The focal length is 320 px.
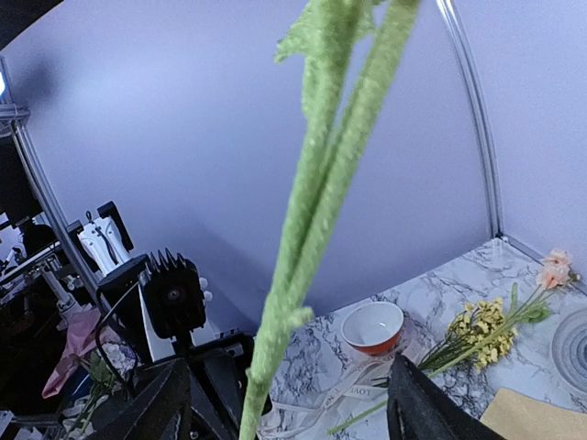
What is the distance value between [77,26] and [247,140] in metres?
0.478

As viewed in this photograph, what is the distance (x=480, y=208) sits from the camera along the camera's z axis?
28.59 inches

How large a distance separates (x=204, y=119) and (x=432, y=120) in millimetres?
502

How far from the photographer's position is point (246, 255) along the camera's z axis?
70.5cm

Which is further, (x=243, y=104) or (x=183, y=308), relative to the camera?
(x=243, y=104)

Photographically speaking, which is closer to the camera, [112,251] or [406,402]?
[406,402]

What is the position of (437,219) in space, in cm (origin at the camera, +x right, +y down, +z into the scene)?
(37.2, 0.4, 72.0)

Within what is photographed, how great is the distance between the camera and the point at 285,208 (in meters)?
0.679

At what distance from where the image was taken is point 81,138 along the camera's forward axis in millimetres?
586

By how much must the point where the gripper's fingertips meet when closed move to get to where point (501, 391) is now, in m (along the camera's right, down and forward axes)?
(0.315, 0.203, 0.247)

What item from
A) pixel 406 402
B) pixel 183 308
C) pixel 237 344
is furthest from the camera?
pixel 237 344

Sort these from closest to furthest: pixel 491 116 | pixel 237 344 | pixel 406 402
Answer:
pixel 406 402, pixel 237 344, pixel 491 116

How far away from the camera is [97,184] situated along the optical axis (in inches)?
24.50

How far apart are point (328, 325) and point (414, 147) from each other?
1.444 feet

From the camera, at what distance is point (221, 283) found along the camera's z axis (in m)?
0.723

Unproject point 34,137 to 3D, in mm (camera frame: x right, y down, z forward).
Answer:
(-593, -188, 567)

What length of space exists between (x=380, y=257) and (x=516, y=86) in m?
0.497

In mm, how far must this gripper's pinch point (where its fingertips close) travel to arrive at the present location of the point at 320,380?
494

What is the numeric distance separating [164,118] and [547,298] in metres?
0.833

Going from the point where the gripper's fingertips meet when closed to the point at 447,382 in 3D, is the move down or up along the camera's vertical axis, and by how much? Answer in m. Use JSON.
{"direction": "down", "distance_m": 0.207}

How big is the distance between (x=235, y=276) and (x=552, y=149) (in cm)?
73.0

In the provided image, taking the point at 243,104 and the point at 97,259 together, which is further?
the point at 243,104

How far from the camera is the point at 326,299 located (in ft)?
2.471

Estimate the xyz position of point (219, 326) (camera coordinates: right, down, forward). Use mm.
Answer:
(-169, 278, 764)

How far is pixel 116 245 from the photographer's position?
1.357 feet

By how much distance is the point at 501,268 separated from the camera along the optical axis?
57.9 cm

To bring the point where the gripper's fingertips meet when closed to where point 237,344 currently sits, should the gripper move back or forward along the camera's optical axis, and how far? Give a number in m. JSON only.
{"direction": "forward", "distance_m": 0.128}
